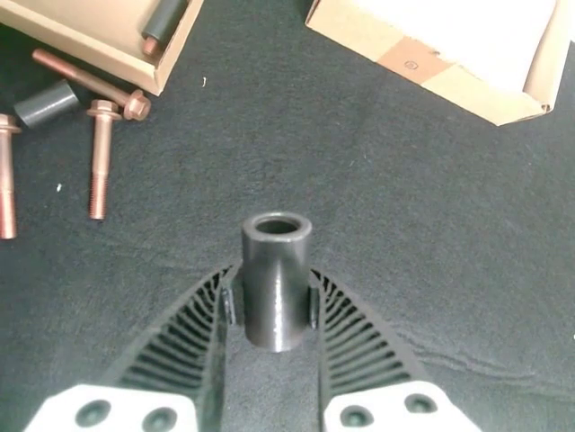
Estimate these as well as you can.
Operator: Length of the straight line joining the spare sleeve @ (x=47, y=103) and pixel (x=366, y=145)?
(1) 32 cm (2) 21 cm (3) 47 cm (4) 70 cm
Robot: (2) 21 cm
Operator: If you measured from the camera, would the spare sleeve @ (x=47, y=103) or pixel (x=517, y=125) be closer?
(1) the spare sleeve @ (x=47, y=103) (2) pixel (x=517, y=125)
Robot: (1) the spare sleeve @ (x=47, y=103)
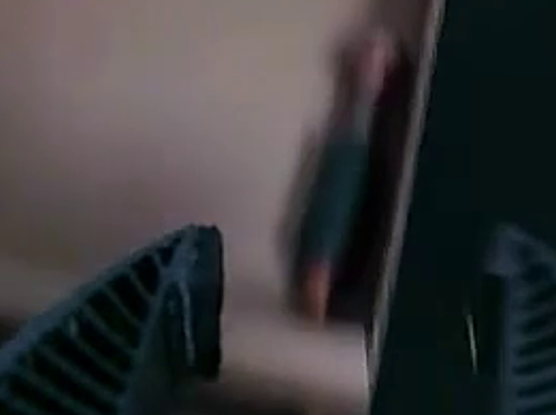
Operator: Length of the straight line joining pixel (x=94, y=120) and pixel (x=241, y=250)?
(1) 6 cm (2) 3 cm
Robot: (1) 6 cm
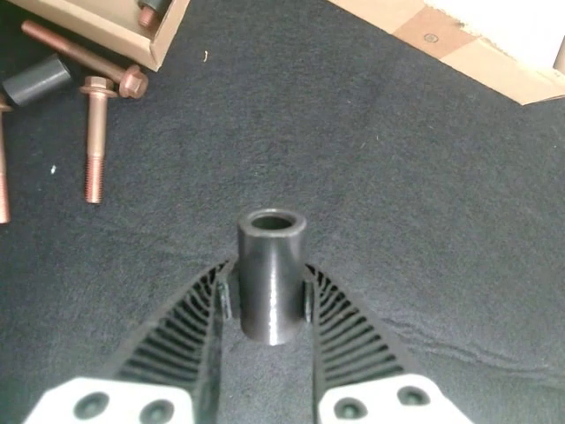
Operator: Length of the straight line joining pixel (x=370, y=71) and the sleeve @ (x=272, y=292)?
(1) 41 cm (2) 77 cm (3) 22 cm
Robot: (3) 22 cm
